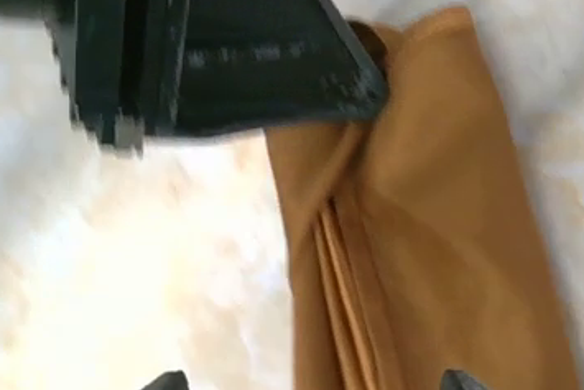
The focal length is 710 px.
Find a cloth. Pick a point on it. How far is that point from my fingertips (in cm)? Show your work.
Where the fingertips would meet: pixel (313, 388), depth: about 14.9 cm
Cloth: pixel (426, 300), depth: about 22.6 cm
Ahead = object depth - fingertip depth = 22.6 - 14.9 = 7.7 cm
Right of the fingertips: about 3.4 cm
Down from the fingertips: about -1.7 cm
Straight-line distance = sqrt(ahead^2 + right^2 + down^2) = sqrt(7.7^2 + 3.4^2 + (-1.7)^2) = 8.6 cm
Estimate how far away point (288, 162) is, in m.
0.250
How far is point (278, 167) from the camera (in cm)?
25.4
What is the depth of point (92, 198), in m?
0.318
